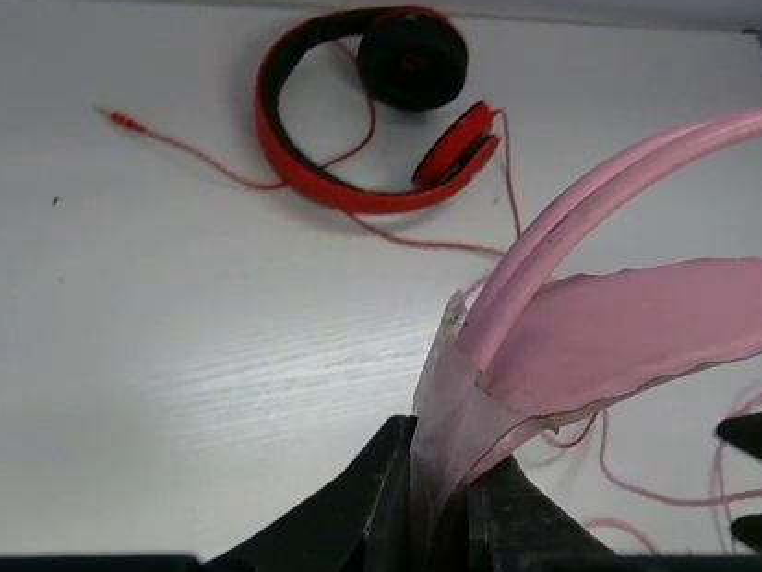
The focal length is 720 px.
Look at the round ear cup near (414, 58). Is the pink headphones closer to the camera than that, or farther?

closer

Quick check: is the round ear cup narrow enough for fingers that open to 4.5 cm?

no

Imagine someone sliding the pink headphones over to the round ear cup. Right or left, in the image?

left

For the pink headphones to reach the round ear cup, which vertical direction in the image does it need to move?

up

